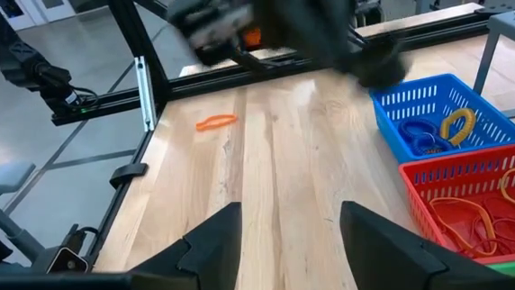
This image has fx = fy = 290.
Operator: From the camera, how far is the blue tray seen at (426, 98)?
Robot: 16.3 inches.
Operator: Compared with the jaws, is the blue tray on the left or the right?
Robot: Right.
